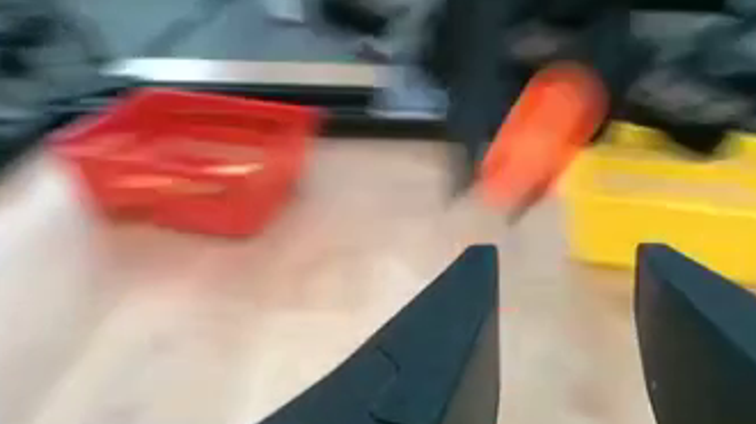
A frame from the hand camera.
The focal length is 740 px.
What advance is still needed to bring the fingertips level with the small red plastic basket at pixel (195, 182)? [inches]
13.9 in

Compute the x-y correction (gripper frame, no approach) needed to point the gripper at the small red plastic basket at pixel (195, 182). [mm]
left 205 mm; down 137 mm

